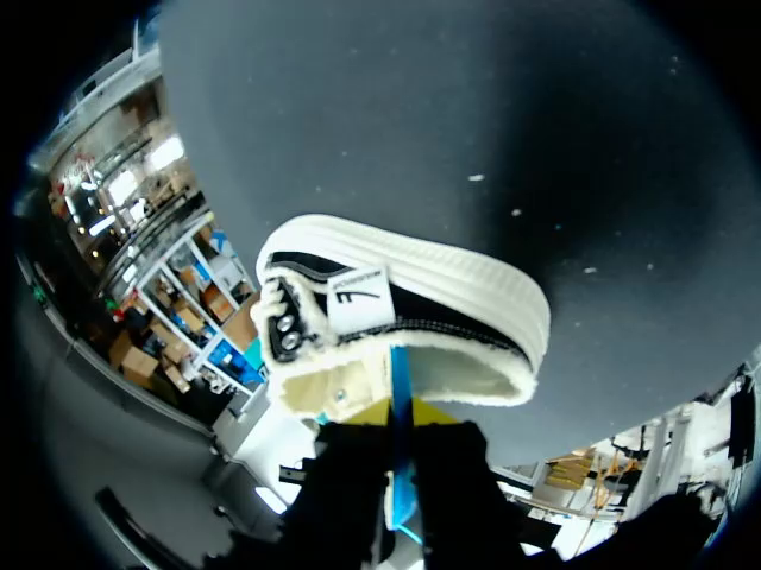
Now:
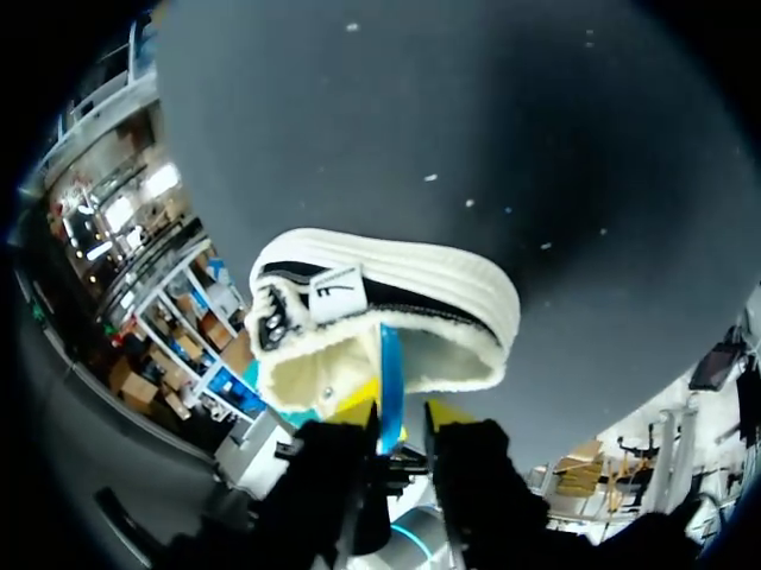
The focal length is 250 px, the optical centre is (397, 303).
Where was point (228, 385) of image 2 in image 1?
[228, 357]
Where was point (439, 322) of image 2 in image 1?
[475, 345]
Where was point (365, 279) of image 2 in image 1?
[392, 286]
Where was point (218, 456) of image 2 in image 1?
[216, 429]
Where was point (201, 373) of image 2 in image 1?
[202, 345]
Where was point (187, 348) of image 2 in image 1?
[188, 321]
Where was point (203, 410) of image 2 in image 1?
[203, 382]
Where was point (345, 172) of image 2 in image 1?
[372, 160]
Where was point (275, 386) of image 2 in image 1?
[286, 395]
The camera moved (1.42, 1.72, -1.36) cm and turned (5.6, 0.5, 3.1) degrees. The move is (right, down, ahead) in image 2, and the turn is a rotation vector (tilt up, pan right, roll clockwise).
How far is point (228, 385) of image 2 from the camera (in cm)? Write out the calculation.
Match in image 1: (228, 357)
Lens distortion: too large to triangulate
Depth ≈ 252.9 cm
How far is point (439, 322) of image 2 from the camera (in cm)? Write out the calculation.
Match in image 1: (475, 345)
Lens distortion: small
Without the rotation = (475, 345) rotated by (-5.6, -0.5, -3.1) degrees = (477, 366)
Shift in y = 366 − 322 = 44 px
Pixels from centre = 366 − 303 = 63 px
Depth = (focal length × move down − pixels from centre × move ahead) / shift = (250 × 1.72 − 63 × (-1.36)) / 44 = (430 − (-85.68)) / 44 = 515.68 / 44 = 11.7 cm
